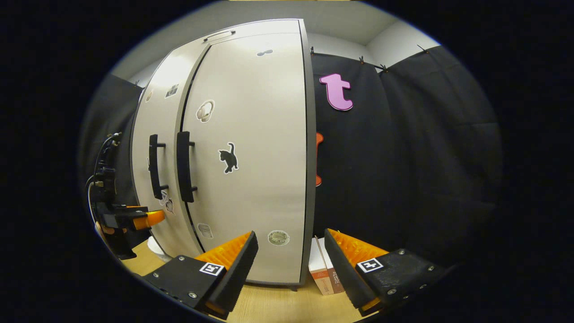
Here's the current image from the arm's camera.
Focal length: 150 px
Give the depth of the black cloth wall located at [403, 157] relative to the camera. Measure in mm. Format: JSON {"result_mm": 688}
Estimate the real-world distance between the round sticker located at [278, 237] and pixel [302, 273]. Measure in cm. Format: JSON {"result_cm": 16.4}
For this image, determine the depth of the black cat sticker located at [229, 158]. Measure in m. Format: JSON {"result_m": 0.243}
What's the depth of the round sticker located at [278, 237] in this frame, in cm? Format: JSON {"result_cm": 26.2}
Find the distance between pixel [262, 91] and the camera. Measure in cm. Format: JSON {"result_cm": 23.6}
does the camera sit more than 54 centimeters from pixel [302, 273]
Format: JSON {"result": false}
